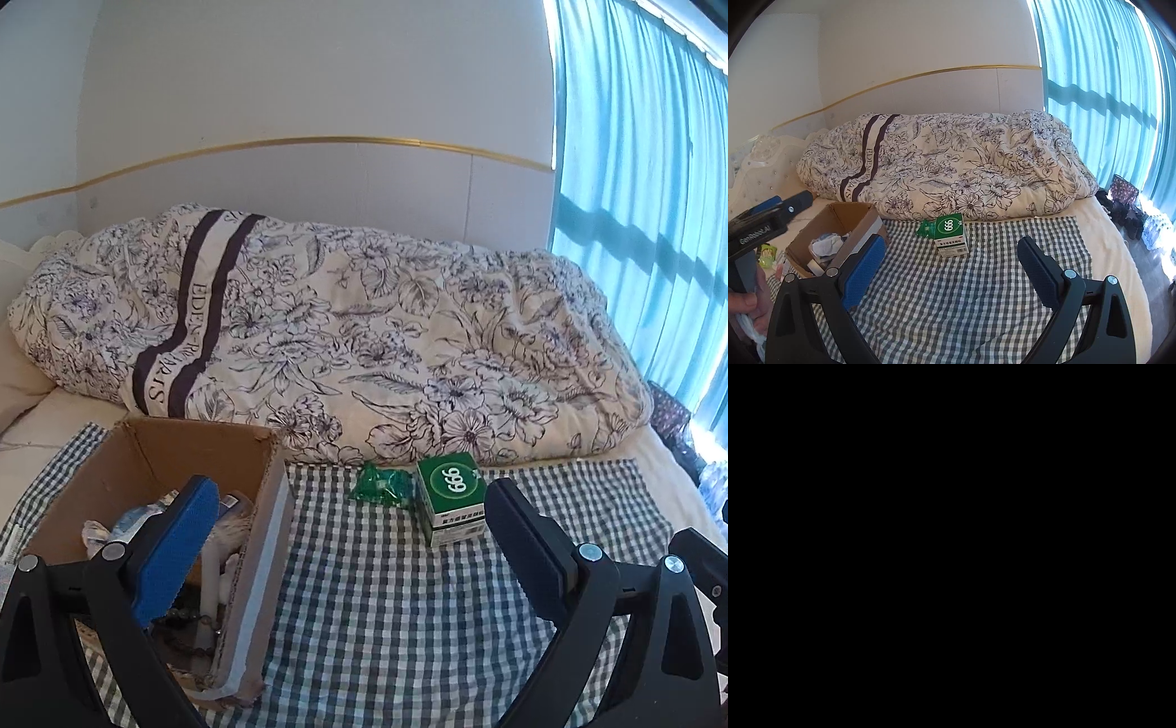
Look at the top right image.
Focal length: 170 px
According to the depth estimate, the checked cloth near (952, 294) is 34.8 centimeters from the camera.
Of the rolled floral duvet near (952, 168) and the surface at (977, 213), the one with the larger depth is the rolled floral duvet near (952, 168).
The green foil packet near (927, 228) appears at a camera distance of 53.8 centimeters.
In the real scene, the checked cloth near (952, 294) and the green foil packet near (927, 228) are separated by 23.7 centimeters, point to point.
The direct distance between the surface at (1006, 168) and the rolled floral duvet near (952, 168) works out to 21.2 centimeters.
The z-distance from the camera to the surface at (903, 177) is 72.1 centimeters.
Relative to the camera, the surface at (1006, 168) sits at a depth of 60.9 centimeters.
